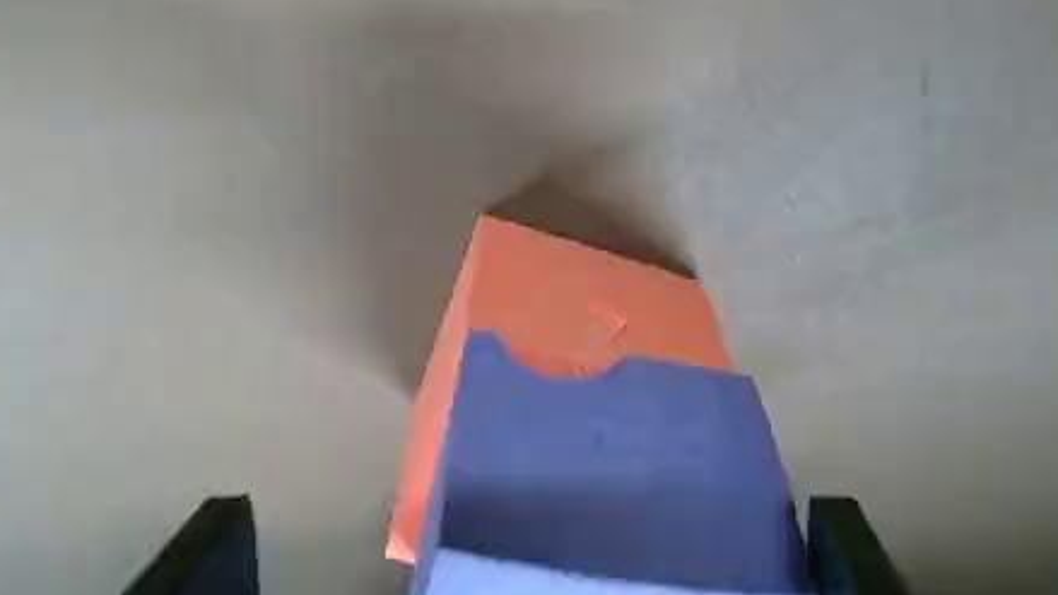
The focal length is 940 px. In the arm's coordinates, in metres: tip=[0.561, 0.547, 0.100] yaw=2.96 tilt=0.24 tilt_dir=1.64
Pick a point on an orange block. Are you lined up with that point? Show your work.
Orange block: pixel (574, 307)
Going straight down, the gripper lands at: (540, 504)
Error right in the image ~ 0.008 m
Error up in the image ~ 0.010 m
Image right, in the arm's axes = (cos(yaw), sin(yaw)) = (cos(2.96), sin(2.96)) = (-0.984, 0.181)
Image up, in the arm's axes = (-sin(yaw), cos(yaw)) = (-0.181, -0.984)
Move = error right * image right + error up * image up = 0.008 * (-0.984, 0.181) + 0.010 * (-0.181, -0.984) = (-0.010, -0.008) m
Target = tip + move = (0.561, 0.547) + (-0.010, -0.008) = (0.551, 0.539) m
Distance to move = sqrt((-0.010)**2 + (-0.008)**2) = 0.013 m
Lined up (within 0.02 m)? 0.013 < 0.02, so yes
